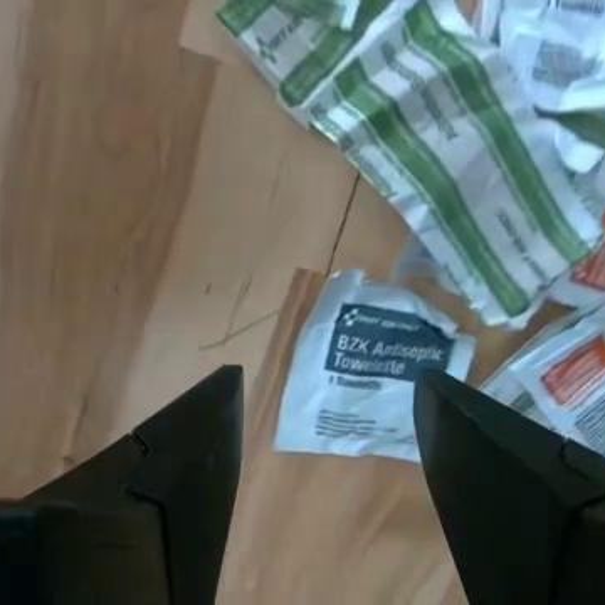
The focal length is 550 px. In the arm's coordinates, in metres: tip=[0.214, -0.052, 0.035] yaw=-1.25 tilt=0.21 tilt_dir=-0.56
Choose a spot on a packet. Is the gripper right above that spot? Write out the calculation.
Packet: pixel (377, 336)
Spot straight below the gripper: (298, 349)
Offset right in the image ≈ 0.021 m
Offset up in the image ≈ 0.003 m
Image right, in the arm's axes = (cos(yaw), sin(yaw)) = (cos(-1.25), sin(-1.25)) = (0.315, -0.949)
Image up, in the arm's axes = (-sin(yaw), cos(yaw)) = (0.949, 0.315)
Move = offset right · image right + offset up · image up = 0.021 · (0.315, -0.949) + 0.003 · (0.949, 0.315) = (0.009, -0.019) m
Target = tip + move = (0.214, -0.052) + (0.009, -0.019) = (0.223, -0.071) m
Distance to move = √(0.009² + (-0.019)²) = 0.021 m
Lined up (within 0.02 m)? 0.021 ≥ 0.02, so no
